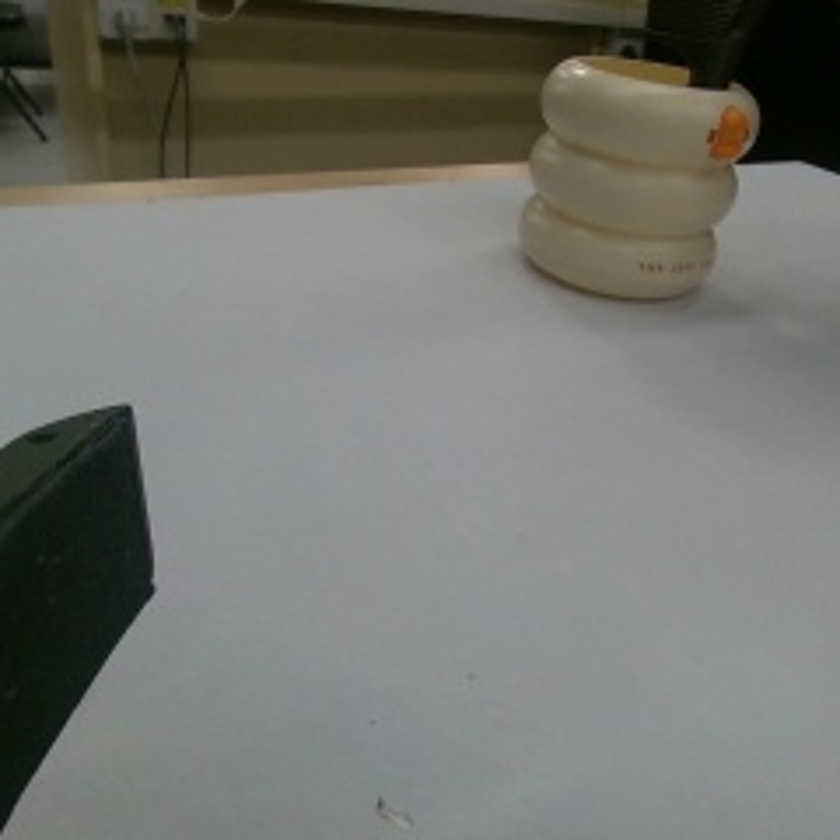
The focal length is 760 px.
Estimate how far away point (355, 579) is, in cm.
19.8
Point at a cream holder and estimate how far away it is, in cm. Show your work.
Location: (645, 145)
Edges: (534, 161), (733, 197)
Span in pixels = sqrt((733 - 534)^2 + (197 - 161)^2) = 202 px
Actual span ≈ 9.6 cm
Distance from the camera = focal length * actual span / span in pixels = 760 * 9.6 / 202 = 36.1 cm
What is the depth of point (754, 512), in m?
0.244
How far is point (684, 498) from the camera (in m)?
0.245
